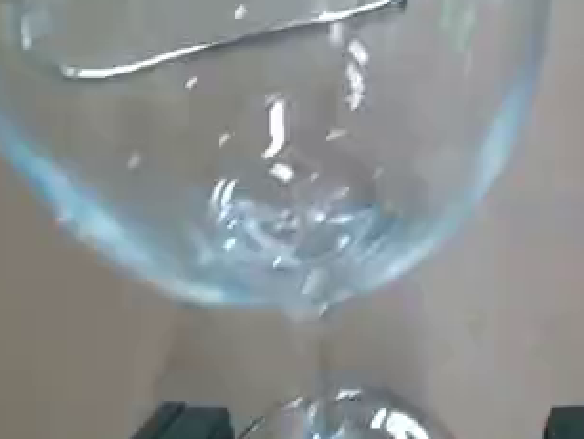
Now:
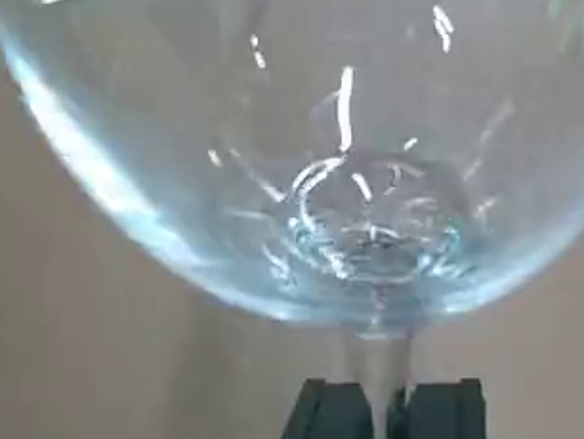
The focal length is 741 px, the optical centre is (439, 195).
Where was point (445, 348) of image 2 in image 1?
out of view
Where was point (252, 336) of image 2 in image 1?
[404, 378]
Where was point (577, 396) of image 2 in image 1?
out of view
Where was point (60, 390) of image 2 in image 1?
out of view
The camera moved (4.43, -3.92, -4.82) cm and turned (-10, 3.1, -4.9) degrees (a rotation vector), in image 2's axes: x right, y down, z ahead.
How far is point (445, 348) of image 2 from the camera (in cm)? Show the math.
Match in image 1: out of view, so can't triangulate
Depth by eye ≈ 28.5 cm
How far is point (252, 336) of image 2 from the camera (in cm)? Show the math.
Match in image 1: (404, 378)
Lens distortion: small
Without the rotation = (404, 378) rotated by (10, -3.1, 4.9) degrees = (355, 241)
Shift in x = 355 - 252 = 103 px
Pixels from centre = 355 - 439 = -84 px
Depth = (focal length · move right - pixels from centre · move ahead) / shift = (741 · 4.43 - (-84) · (-4.82)) / 103 = (3282.63 - 404.88) / 103 = 2877.75 / 103 = 27.9 cm
